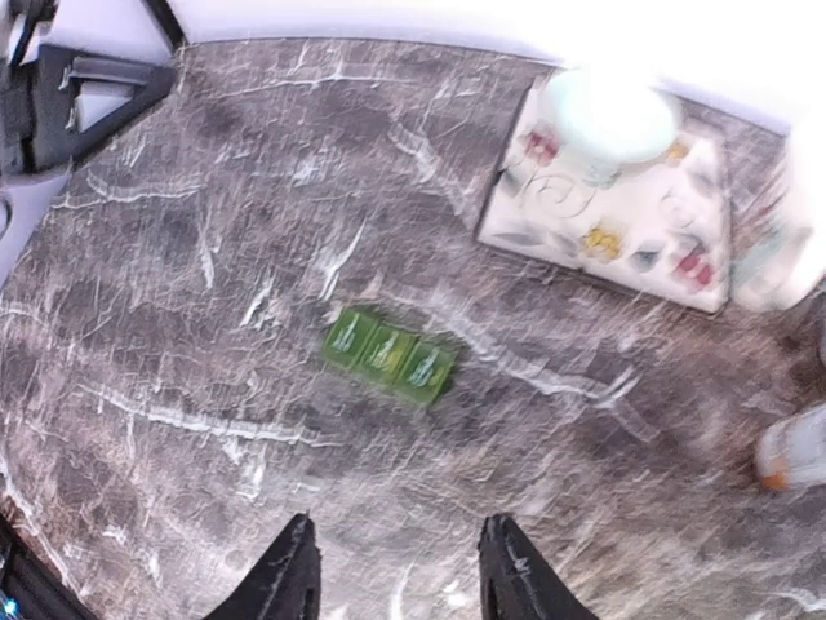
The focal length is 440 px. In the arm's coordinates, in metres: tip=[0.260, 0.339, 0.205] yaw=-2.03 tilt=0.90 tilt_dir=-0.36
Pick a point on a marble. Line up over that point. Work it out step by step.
Marble: pixel (305, 181)
Going straight down, the gripper lands at: (442, 518)
Gap right in the picture ≈ -0.118 m
Gap up in the picture ≈ 0.295 m
Picture right, in the arm's axes = (cos(yaw), sin(yaw)) = (cos(-2.03), sin(-2.03)) = (-0.443, -0.896)
Picture up, in the arm's axes = (-sin(yaw), cos(yaw)) = (0.896, -0.443)
Move = gap right · picture right + gap up · picture up = -0.118 · (-0.443, -0.896) + 0.295 · (0.896, -0.443) = (0.317, -0.025) m
New position = tip + move = (0.260, 0.339) + (0.317, -0.025) = (0.577, 0.314) m
Length of the move = √(0.317² + (-0.025)²) = 0.318 m
Lined up to begin with (within 0.02 m)? 0.318 ≥ 0.02, so no
